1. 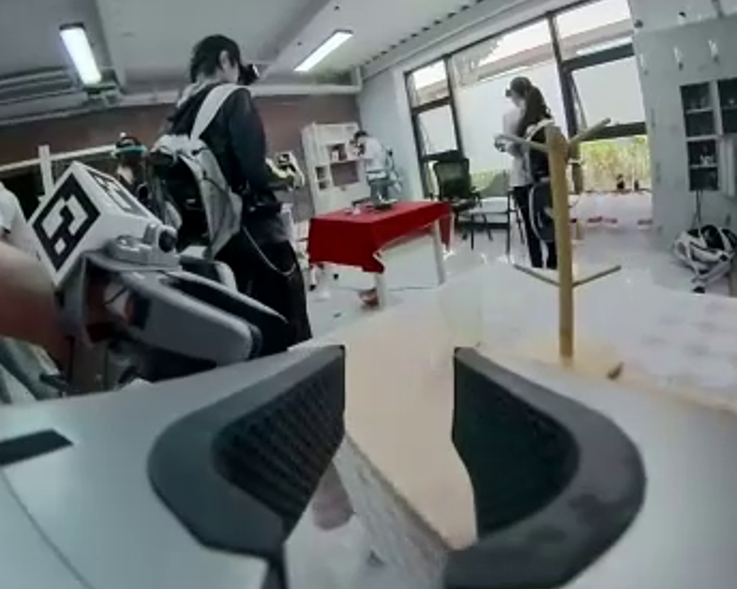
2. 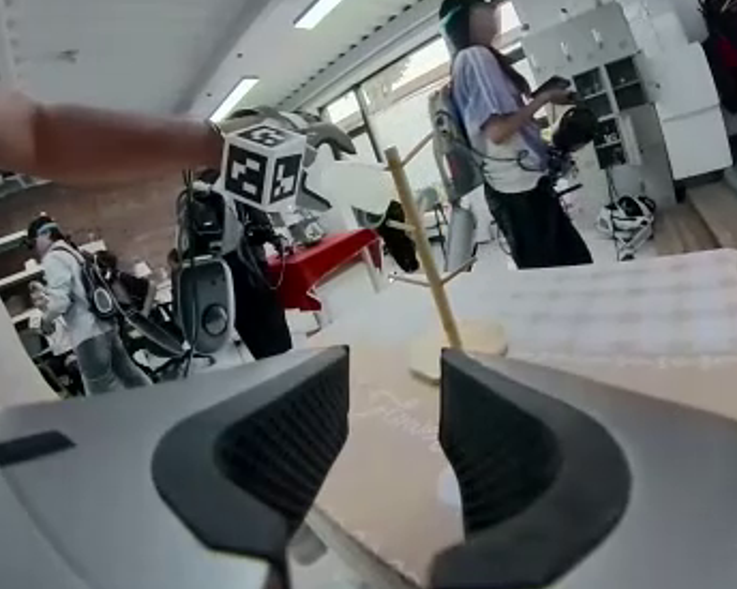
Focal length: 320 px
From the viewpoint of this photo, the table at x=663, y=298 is 0.38 meters away.
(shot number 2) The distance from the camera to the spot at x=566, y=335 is 0.44 meters.
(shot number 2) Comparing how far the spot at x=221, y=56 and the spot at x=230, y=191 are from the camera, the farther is the spot at x=221, y=56.
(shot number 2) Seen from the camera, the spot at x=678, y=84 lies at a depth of 1.46 meters.
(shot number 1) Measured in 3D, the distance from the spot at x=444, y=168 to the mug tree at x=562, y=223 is 4.09 meters.
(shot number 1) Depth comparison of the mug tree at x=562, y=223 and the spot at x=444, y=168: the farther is the spot at x=444, y=168.
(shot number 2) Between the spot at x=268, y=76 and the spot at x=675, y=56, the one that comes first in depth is the spot at x=675, y=56.
